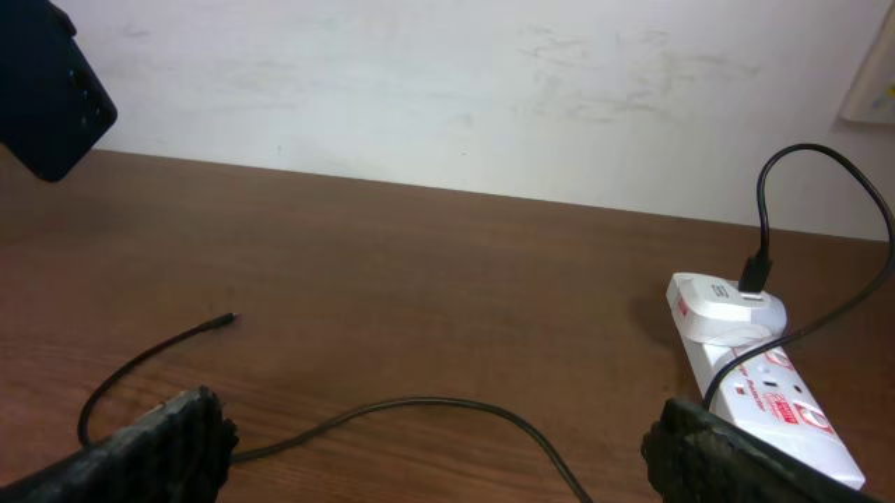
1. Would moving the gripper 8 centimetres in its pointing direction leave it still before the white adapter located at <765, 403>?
yes
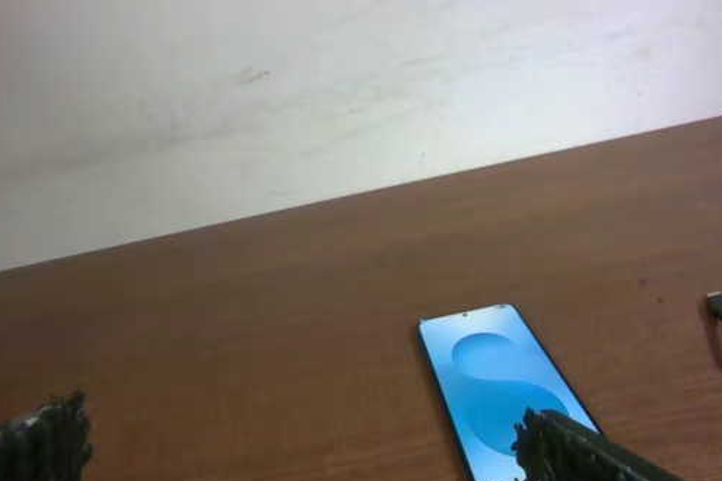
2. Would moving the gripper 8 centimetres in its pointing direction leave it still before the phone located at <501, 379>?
yes
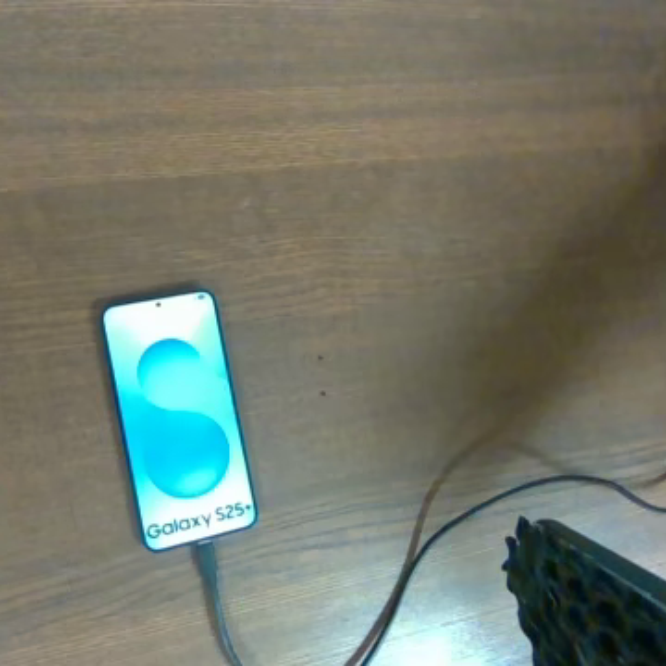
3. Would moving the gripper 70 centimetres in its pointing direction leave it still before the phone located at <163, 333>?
no
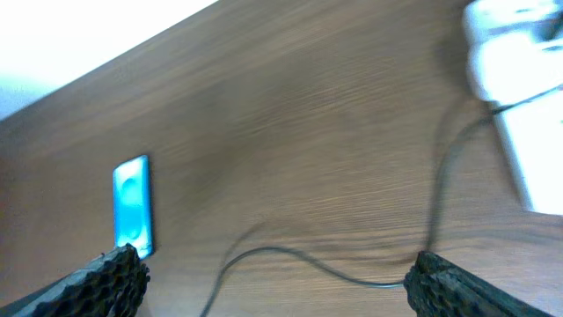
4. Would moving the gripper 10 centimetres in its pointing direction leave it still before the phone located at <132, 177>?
yes
